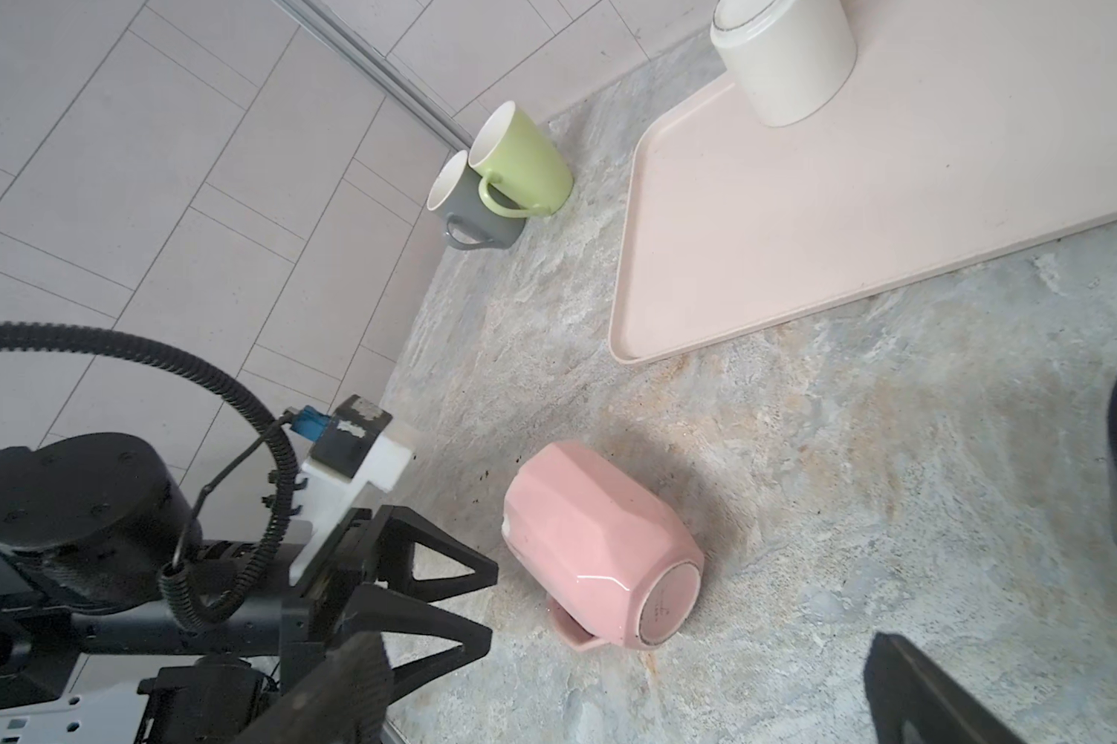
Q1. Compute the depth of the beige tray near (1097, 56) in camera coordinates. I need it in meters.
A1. 0.263 m

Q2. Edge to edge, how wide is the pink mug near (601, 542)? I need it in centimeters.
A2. 8.2 cm

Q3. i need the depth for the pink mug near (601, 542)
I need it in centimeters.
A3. 27.2 cm

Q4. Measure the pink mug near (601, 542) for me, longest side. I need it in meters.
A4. 0.129 m

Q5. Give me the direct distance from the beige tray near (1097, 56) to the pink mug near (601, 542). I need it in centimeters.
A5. 35.6 cm

